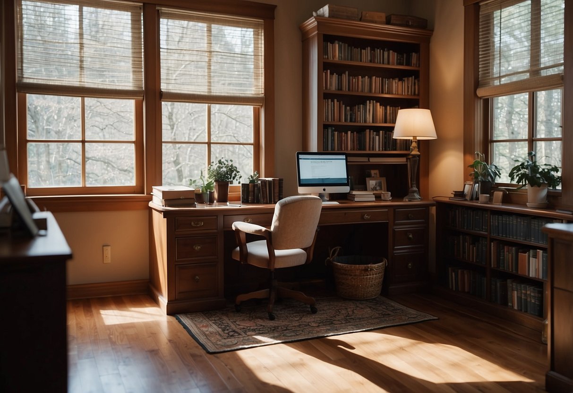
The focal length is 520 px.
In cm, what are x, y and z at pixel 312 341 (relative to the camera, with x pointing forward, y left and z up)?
(323, -16, -90)

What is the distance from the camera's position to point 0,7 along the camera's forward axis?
3.71 metres

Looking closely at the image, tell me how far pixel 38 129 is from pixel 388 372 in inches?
122

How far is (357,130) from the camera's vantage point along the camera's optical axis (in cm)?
486

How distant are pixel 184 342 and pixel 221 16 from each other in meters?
2.69

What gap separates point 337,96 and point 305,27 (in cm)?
67

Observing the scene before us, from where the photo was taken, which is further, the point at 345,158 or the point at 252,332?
the point at 345,158

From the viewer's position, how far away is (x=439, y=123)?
4.72 m

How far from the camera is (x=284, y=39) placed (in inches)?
182

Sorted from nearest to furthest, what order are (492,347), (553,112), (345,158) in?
(492,347) → (553,112) → (345,158)

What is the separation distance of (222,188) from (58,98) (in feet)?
4.73

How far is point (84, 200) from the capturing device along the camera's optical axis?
4055mm

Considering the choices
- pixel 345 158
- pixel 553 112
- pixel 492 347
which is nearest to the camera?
pixel 492 347

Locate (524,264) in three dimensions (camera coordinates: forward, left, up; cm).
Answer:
(359, -164, -47)

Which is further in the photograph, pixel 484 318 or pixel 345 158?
pixel 345 158

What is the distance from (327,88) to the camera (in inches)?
178

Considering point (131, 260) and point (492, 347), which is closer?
point (492, 347)

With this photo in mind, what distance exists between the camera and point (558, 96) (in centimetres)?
367

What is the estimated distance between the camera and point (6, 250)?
1724mm

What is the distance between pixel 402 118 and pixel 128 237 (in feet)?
8.13

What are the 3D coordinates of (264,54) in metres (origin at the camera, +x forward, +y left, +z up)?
(4.52, 0.19, 1.24)

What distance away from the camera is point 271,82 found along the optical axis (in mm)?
4551

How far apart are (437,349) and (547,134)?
1807 millimetres
